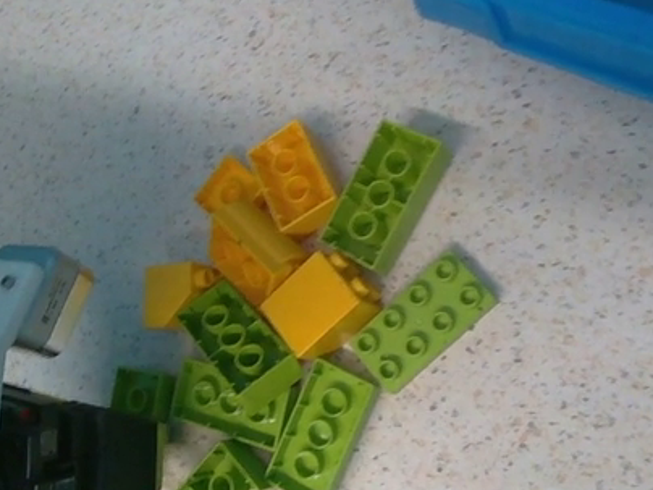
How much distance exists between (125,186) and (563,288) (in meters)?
0.253

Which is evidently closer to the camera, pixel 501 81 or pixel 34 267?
pixel 34 267

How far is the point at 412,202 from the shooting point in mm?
285

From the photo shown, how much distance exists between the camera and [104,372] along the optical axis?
35.8cm

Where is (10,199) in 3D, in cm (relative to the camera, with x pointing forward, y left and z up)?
(41.9, 20.8, 3.0)

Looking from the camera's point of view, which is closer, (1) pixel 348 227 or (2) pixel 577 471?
(2) pixel 577 471

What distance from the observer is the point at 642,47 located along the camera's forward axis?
0.741ft

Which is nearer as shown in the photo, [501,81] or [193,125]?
[501,81]

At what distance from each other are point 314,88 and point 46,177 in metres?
0.190

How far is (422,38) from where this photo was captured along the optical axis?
1.057 ft

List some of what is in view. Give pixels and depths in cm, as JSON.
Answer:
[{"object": "tray", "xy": [566, 25], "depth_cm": 23.9}]

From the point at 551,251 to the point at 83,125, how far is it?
11.55 inches

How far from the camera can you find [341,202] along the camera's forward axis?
295 millimetres

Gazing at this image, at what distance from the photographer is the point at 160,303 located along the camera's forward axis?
0.313m

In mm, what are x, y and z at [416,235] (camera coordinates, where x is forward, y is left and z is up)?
(300, -42, 4)

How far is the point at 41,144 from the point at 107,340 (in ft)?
0.476

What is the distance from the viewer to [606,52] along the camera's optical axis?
241 mm

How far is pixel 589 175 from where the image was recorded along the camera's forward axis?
0.903 feet
